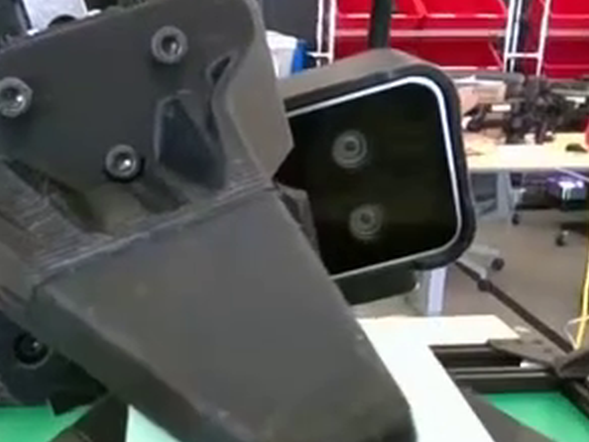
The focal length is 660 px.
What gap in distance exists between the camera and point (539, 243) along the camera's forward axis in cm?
397.5

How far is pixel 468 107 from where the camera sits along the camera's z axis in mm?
2495

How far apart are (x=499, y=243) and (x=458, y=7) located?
138.2cm

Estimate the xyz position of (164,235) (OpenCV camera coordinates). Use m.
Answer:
(-0.015, 0.002, 0.074)

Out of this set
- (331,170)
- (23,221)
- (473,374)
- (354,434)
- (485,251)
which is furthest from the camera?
(485,251)

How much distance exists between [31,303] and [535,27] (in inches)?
184.35

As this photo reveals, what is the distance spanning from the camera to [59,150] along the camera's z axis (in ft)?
0.311

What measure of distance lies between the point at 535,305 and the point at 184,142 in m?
3.167

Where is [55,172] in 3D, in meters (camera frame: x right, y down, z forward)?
(-0.036, -0.007, 0.095)

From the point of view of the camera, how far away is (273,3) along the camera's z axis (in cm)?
418.9

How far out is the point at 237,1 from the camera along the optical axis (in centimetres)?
10.3

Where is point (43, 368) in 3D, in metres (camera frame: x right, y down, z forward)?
(-0.053, 0.031, 0.129)

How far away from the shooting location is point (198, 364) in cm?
6.0

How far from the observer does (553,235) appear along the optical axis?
13.444 ft

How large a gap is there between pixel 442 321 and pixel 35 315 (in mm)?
731

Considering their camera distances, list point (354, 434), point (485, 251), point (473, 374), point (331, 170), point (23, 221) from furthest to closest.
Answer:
point (485, 251), point (473, 374), point (331, 170), point (23, 221), point (354, 434)

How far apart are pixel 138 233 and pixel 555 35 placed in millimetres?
4709

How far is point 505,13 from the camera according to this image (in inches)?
159.47

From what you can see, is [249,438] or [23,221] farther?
[23,221]

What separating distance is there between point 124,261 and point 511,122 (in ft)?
8.553

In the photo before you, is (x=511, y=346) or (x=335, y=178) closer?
(x=335, y=178)

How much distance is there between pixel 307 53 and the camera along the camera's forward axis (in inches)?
160.26

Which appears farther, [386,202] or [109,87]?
[386,202]
